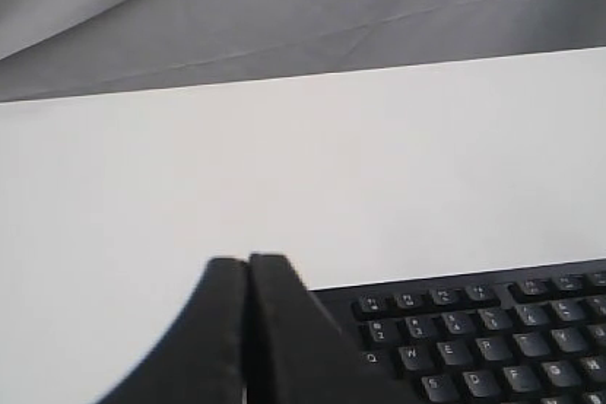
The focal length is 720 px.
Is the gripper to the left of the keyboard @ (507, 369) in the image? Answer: Yes.
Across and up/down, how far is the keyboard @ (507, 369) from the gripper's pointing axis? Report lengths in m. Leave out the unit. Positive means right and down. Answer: [0.120, 0.141]
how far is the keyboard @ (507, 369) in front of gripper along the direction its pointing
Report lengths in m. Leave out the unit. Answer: 0.174
